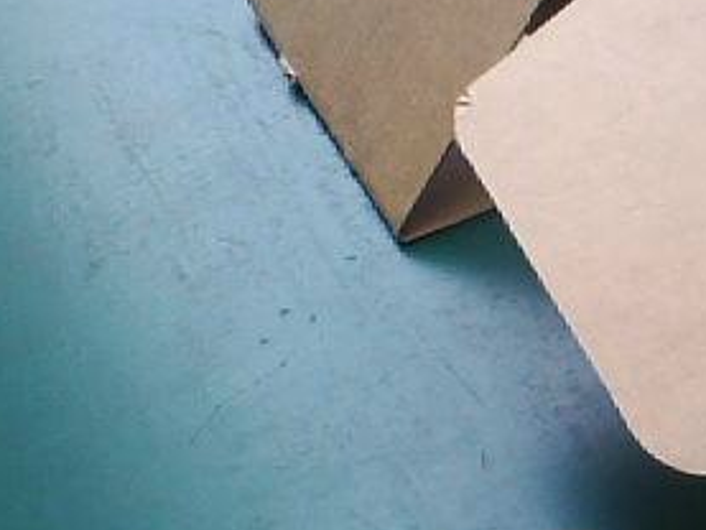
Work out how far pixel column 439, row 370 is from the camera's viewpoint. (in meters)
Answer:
Pixel column 439, row 370 sits 0.358 m from the camera.
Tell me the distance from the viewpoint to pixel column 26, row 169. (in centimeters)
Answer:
The distance from the camera to pixel column 26, row 169 is 46.3 cm.
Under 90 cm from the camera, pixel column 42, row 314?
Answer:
yes
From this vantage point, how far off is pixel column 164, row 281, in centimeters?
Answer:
Relative to the camera, pixel column 164, row 281 sits at a depth of 40.6 cm.
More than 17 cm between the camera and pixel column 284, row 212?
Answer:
yes
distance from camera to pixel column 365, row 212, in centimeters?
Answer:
The camera is separated from pixel column 365, row 212 by 41.5 cm.
